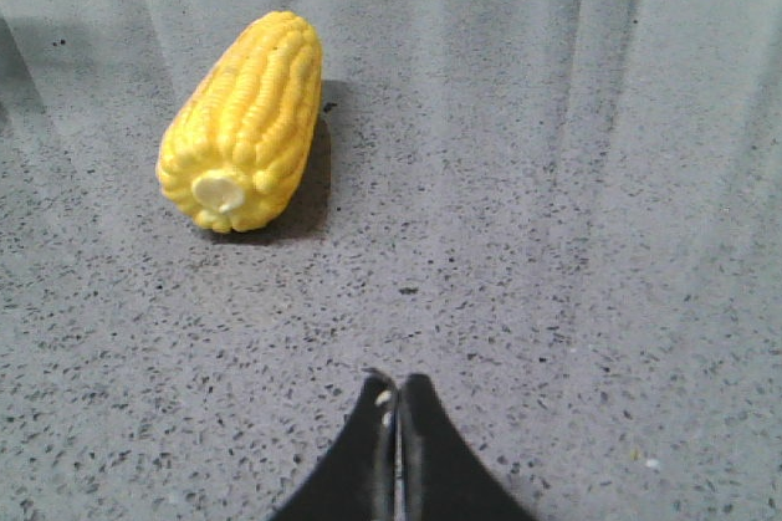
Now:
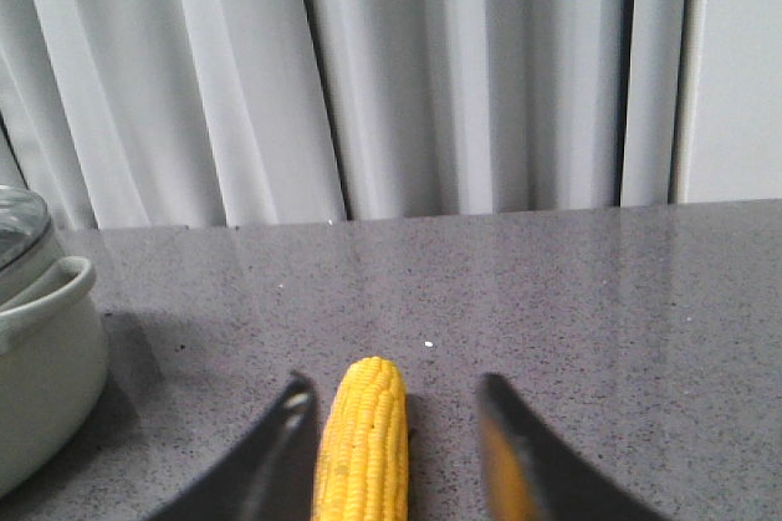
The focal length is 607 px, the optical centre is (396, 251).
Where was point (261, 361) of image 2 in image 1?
[157, 54]
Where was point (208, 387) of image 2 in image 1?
[88, 70]
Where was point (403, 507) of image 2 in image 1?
[306, 121]
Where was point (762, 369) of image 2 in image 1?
[727, 65]
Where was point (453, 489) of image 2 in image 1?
[370, 145]
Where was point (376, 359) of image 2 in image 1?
[289, 13]
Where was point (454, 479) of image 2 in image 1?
[373, 138]
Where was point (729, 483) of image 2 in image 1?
[682, 140]
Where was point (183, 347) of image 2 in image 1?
[63, 42]
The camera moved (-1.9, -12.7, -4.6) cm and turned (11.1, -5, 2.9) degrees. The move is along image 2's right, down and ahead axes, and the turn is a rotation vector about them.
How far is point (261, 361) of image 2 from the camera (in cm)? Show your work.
In image 1: (157, 54)
Lens distortion: small
Without the rotation = (157, 54) rotated by (-11.1, 5, -2.9) degrees = (218, 192)
Shift in y = 192 - 361 = -169 px
Pixels from centre = 192 - 251 = -59 px
Depth = (focal length * move down - pixels from centre * move ahead) / shift = (607 * (-12.7) - (-59) * (-4.6)) / (-169) = (-7708.9 - 271.4) / (-169) = -7980.3 / (-169) = 47.2 cm
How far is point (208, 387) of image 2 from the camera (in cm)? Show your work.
In image 1: (88, 70)
Lens distortion: small
Without the rotation = (88, 70) rotated by (-11.1, 5, -2.9) degrees = (156, 210)
Shift in y = 210 - 387 = -177 px
Pixels from centre = 210 - 251 = -41 px
Depth = (focal length * move down - pixels from centre * move ahead) / shift = (607 * (-12.7) - (-41) * (-4.6)) / (-177) = (-7708.9 - 188.6) / (-177) = -7897.5 / (-177) = 44.6 cm
